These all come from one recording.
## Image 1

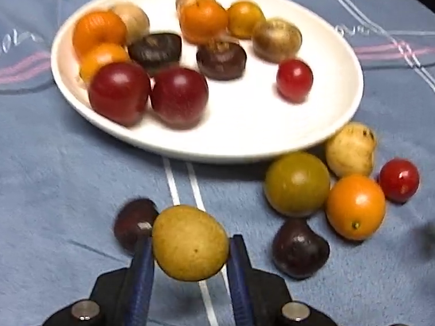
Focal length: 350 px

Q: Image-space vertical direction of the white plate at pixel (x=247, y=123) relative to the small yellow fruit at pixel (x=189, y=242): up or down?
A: up
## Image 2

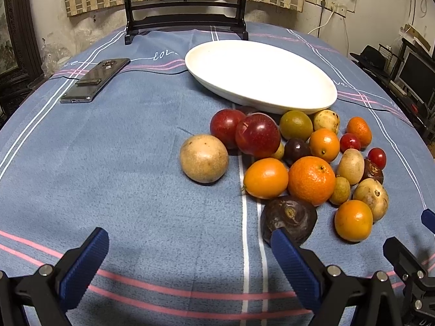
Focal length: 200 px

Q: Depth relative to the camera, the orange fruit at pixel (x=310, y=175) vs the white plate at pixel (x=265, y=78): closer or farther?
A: closer
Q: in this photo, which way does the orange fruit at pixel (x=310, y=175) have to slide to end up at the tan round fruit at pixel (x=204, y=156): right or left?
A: left
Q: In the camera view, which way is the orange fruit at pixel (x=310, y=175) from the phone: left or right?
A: right
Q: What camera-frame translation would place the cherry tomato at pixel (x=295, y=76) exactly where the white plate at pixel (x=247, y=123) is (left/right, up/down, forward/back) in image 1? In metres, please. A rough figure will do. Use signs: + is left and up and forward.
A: [0.04, -0.04, 0.00]
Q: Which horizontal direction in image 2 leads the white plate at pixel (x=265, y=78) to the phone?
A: left
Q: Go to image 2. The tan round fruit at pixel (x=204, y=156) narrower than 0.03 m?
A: No
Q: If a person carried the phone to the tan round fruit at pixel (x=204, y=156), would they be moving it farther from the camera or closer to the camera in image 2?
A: closer
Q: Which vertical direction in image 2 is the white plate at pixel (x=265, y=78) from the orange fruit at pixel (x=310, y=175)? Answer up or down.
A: up
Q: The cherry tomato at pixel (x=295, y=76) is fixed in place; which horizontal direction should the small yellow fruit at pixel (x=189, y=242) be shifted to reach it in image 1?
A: right
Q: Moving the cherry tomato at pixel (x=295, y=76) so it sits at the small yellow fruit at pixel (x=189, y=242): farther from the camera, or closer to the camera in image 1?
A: closer
